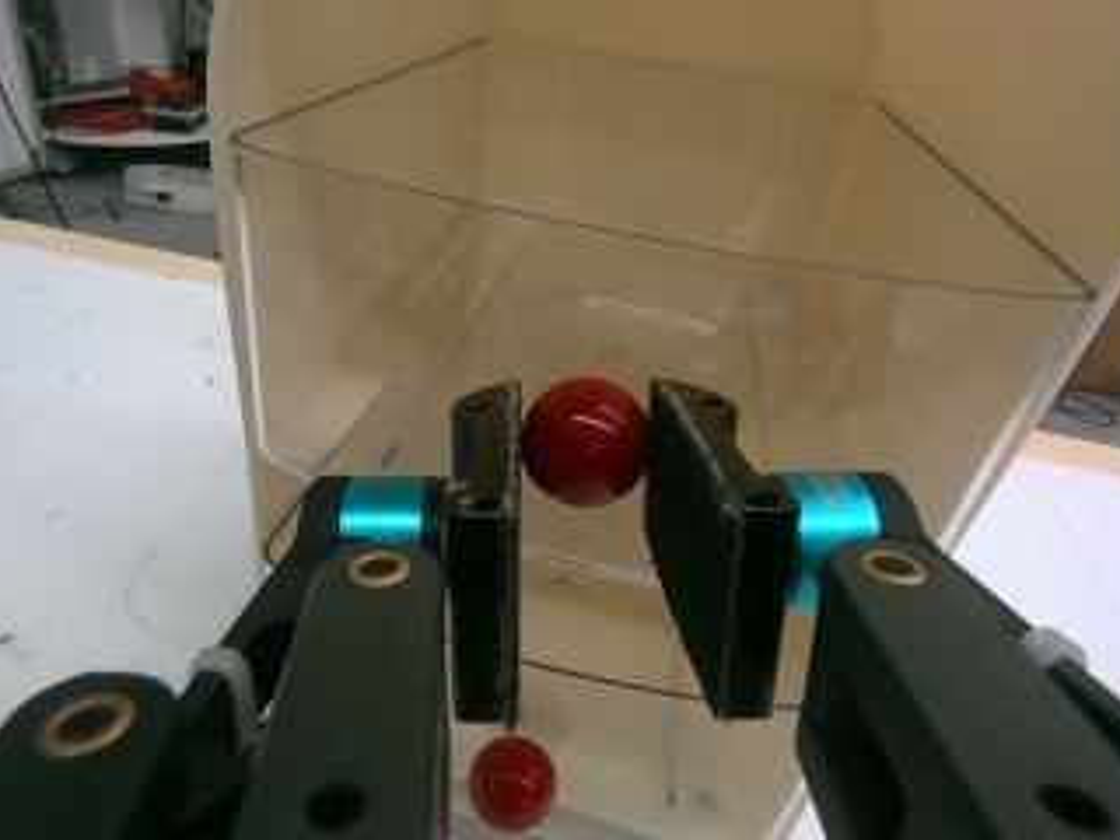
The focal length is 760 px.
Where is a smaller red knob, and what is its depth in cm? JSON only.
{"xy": [516, 782], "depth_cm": 14.2}
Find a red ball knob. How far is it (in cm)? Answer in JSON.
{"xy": [582, 439], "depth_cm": 10.0}
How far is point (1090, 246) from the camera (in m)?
0.11
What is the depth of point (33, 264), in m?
0.44
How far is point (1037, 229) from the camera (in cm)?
12.1
